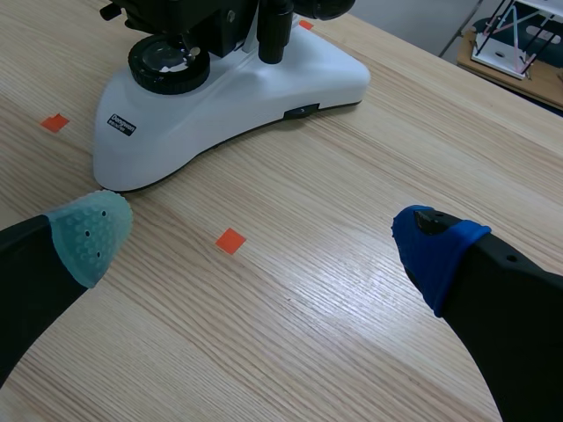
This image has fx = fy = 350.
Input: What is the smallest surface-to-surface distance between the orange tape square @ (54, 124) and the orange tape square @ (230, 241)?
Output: 196 millimetres.
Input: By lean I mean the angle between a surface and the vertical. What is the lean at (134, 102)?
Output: 63 deg.
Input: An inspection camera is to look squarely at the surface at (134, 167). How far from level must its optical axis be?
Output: 22 deg.
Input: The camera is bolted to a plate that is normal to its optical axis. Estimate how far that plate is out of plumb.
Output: 60 deg.
